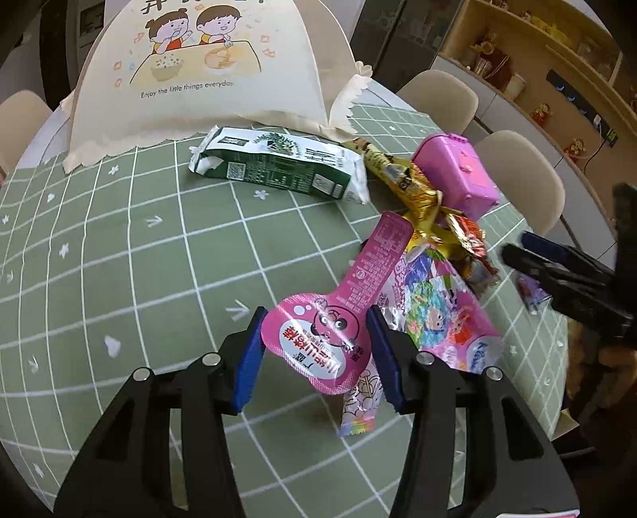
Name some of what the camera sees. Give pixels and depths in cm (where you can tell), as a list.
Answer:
- gold foil wrapper (410, 187): 22.1 cm
- green checked tablecloth (139, 259): 15.0 cm
- pink lollipop-shaped wrapper (319, 339): 10.4 cm
- cream mesh food cover (199, 68)

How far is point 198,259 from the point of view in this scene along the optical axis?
16.5 centimetres

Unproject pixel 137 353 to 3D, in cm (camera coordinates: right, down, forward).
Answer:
(-11.6, 6.5, 11.8)

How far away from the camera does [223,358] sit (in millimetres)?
75

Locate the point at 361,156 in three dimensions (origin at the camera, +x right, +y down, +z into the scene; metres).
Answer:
(0.047, -0.103, 0.241)

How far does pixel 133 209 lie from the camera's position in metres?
0.17

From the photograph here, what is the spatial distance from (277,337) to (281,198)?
0.14 m

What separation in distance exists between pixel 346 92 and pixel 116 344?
51.6cm

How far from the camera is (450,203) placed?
0.21m

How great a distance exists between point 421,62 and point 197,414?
62.95 inches

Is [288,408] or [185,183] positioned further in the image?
[185,183]

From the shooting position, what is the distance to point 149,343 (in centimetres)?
12.4

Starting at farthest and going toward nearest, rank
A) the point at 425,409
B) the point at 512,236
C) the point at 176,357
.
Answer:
the point at 512,236 > the point at 176,357 > the point at 425,409

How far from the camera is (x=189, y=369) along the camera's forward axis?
0.07 metres

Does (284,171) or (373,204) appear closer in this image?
(284,171)

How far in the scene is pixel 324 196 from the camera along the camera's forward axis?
0.758 feet

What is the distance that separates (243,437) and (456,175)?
0.910ft

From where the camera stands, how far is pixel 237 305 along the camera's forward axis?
0.512 ft
